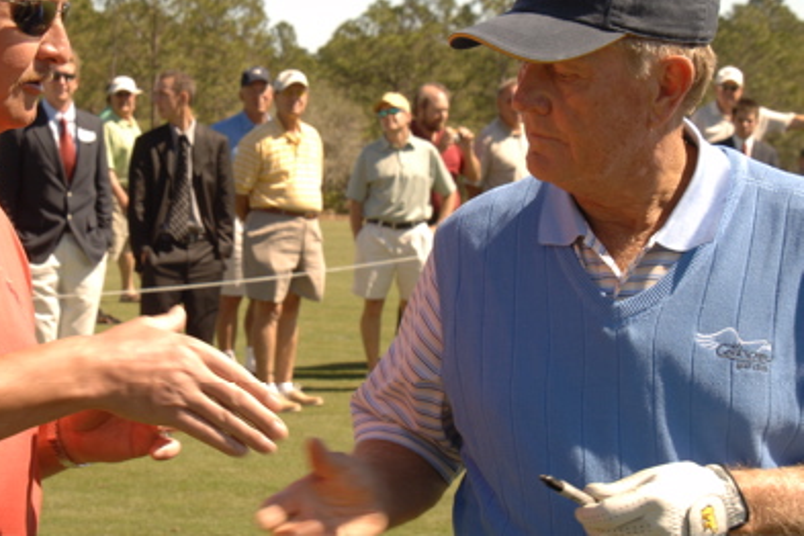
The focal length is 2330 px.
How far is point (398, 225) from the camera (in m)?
13.075
